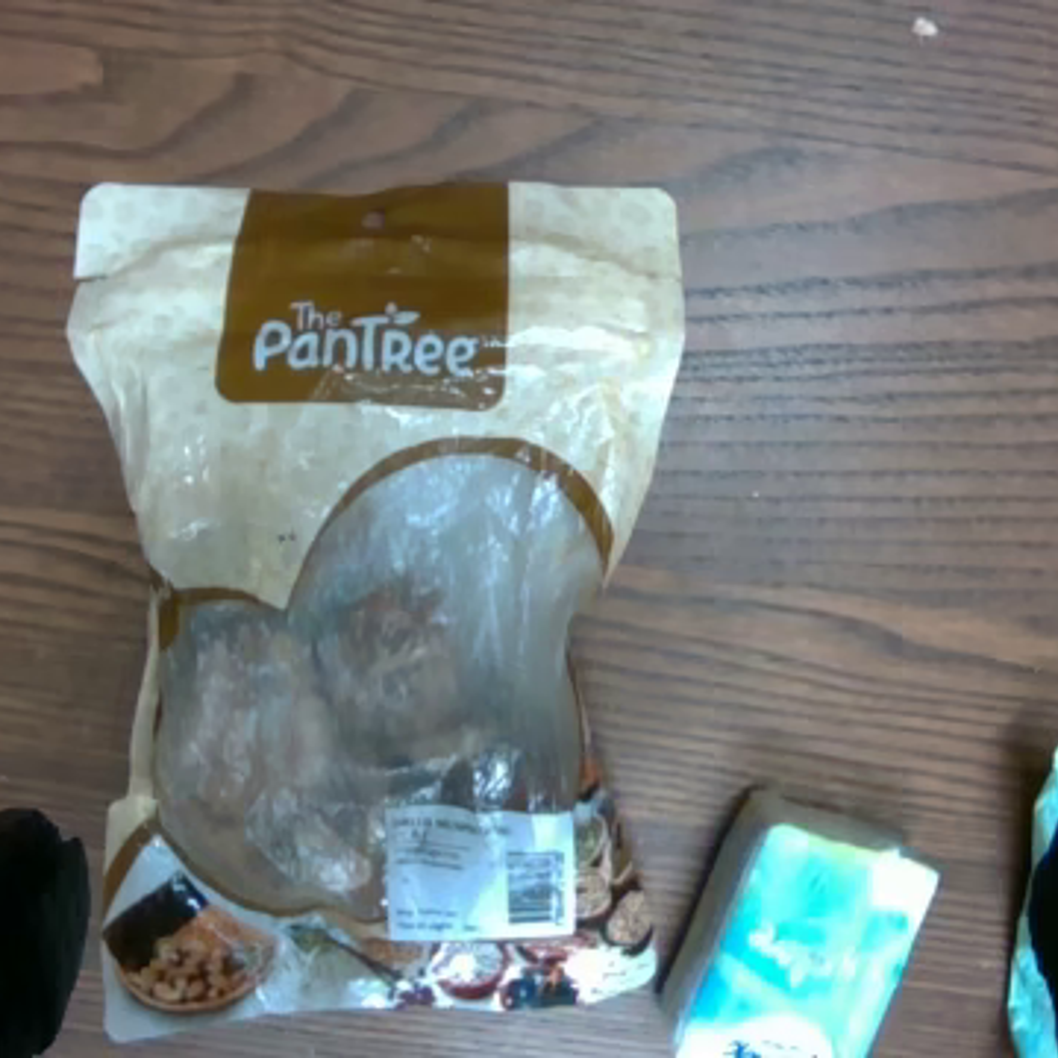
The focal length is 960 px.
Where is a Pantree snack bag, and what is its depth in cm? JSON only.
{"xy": [380, 362], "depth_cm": 22.9}
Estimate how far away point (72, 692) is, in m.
0.270
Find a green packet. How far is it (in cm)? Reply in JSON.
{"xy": [815, 894], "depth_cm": 25.3}
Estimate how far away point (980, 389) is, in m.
0.263
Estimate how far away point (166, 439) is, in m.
0.226
